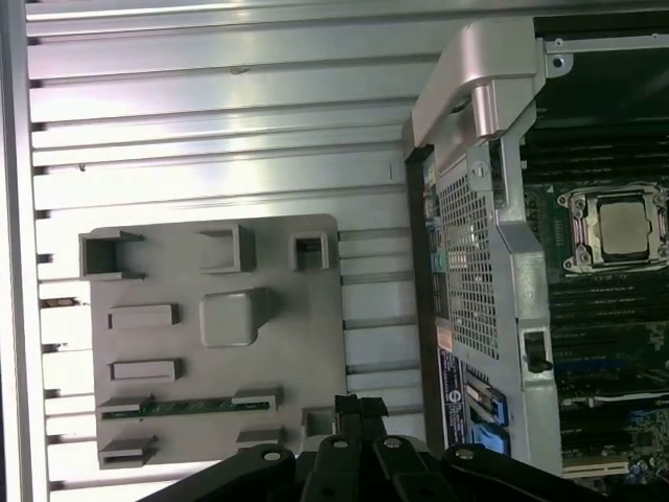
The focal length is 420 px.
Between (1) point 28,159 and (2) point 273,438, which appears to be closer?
(2) point 273,438

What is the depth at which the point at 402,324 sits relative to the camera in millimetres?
369

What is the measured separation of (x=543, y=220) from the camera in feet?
1.153

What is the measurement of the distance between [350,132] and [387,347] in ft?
0.642

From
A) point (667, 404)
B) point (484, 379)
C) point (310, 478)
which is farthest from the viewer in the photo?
point (667, 404)

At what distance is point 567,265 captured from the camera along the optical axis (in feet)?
1.162

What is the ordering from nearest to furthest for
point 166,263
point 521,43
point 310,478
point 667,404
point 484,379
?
point 310,478, point 521,43, point 484,379, point 667,404, point 166,263

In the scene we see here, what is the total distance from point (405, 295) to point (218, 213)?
181 mm

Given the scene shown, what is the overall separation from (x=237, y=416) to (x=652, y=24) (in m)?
0.383

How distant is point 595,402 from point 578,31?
0.240 m

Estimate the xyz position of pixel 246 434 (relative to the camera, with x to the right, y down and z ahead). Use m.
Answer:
(-0.074, 0.151, 0.350)

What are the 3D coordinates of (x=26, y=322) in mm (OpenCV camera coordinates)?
(-271, 58, 362)

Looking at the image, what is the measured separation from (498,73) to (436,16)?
0.215m

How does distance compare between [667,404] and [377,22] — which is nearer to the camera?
[667,404]

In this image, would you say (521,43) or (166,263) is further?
(166,263)

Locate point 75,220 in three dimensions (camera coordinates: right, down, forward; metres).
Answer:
(-0.230, -0.033, 0.367)

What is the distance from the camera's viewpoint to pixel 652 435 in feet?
1.153

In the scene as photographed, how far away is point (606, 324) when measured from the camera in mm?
353

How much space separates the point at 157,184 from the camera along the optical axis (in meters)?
0.370

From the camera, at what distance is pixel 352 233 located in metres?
0.371

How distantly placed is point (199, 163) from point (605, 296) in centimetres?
37.5

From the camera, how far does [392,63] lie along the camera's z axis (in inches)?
14.84

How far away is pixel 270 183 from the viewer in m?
0.371
